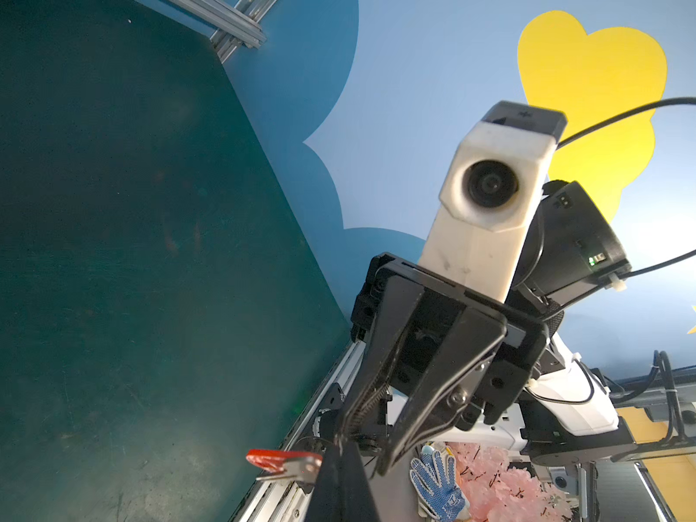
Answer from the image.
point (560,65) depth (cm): 52.8
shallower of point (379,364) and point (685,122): point (379,364)
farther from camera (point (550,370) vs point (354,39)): point (354,39)
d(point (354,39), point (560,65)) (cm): 36.5
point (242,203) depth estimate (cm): 56.1
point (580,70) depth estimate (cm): 52.2
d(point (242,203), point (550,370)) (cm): 52.7
